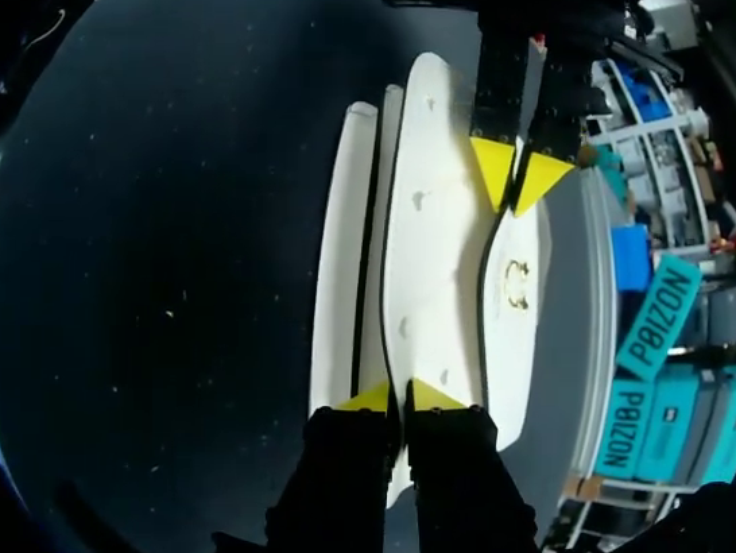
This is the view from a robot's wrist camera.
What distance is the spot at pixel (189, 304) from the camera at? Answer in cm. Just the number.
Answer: 10.2
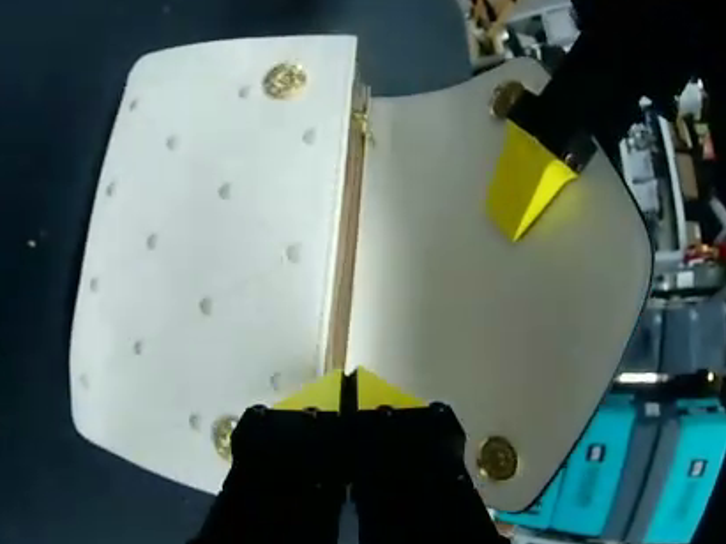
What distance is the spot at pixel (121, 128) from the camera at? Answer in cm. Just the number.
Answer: 16.4
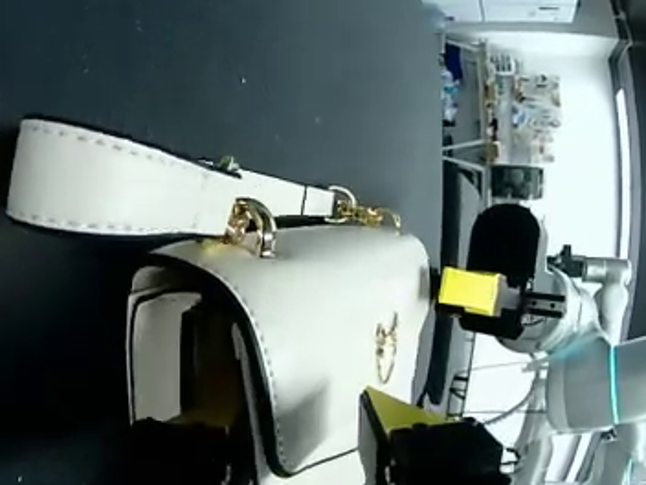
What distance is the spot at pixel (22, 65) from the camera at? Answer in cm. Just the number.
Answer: 7.6
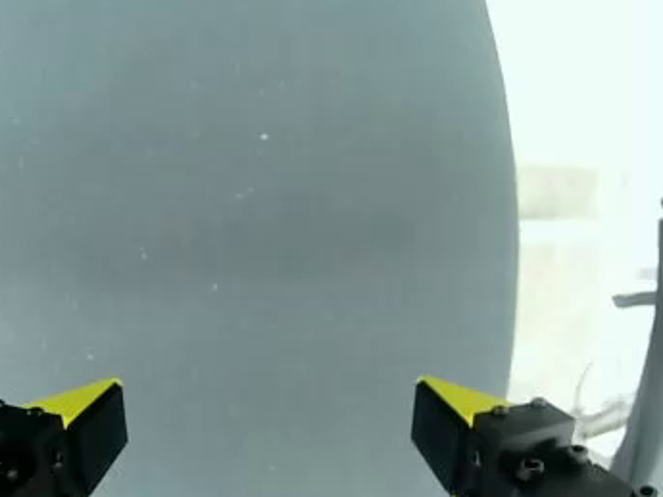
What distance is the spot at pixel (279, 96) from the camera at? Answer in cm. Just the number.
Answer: 32.0
